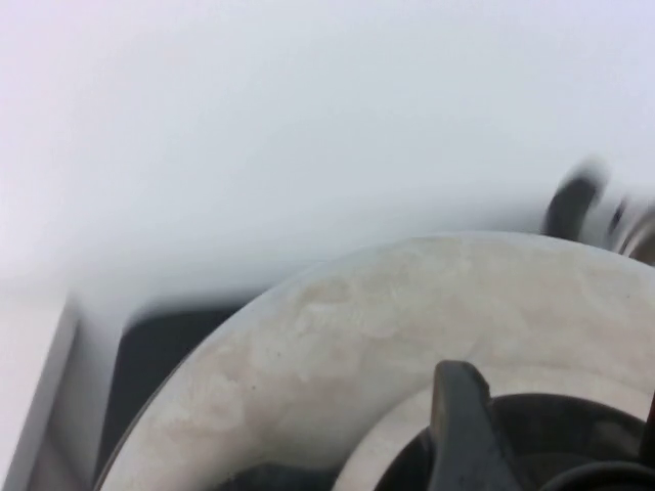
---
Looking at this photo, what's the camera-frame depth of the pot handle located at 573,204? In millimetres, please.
510mm

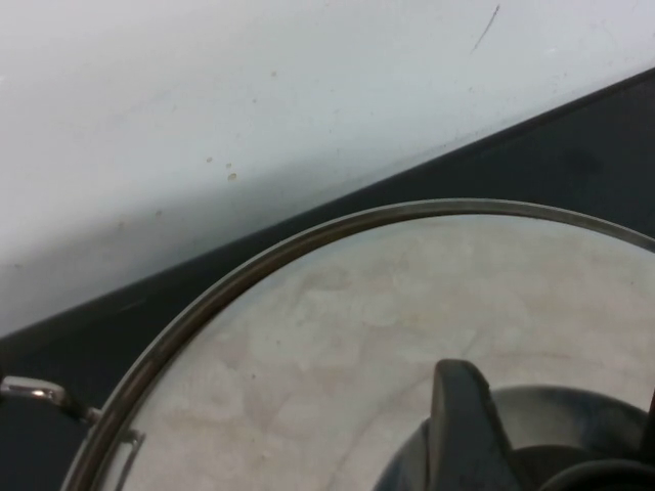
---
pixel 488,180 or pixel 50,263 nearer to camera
Pixel 50,263

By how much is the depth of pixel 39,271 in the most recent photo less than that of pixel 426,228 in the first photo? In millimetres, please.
198mm

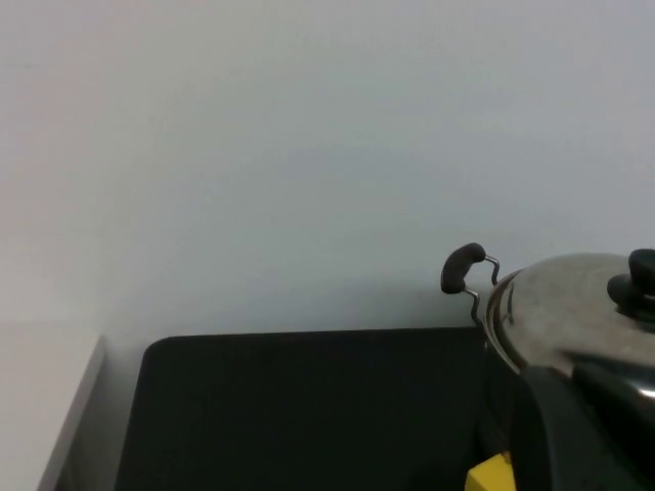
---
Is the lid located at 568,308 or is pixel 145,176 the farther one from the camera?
Pixel 145,176

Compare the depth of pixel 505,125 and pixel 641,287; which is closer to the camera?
Pixel 641,287

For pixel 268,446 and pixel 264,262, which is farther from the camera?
Pixel 264,262

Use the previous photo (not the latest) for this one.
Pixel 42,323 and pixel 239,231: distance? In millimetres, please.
122mm

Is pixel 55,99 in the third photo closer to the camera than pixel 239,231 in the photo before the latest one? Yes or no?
No

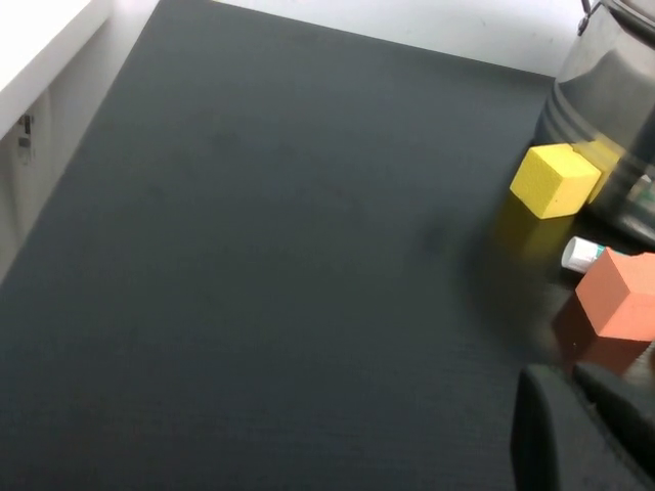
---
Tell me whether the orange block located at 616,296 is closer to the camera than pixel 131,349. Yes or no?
No

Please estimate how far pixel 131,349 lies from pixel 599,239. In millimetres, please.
313mm

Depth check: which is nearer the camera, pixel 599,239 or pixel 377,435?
Pixel 377,435

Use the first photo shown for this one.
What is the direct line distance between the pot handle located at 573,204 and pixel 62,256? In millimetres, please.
425mm

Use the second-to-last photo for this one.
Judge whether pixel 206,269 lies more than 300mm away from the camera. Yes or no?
Yes

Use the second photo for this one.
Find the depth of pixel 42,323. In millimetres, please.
346mm

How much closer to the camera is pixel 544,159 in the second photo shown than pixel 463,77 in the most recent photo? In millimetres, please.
172mm

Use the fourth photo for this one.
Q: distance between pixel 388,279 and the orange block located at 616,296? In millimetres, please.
119mm

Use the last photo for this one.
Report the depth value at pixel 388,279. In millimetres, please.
338mm

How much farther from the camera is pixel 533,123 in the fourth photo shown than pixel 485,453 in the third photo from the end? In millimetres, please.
458mm

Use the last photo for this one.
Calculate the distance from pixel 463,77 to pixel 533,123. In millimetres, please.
87mm

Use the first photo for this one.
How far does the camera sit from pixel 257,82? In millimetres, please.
421mm

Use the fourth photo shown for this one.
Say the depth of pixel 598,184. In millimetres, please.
425mm

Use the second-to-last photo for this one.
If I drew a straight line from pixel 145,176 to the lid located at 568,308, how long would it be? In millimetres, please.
412mm

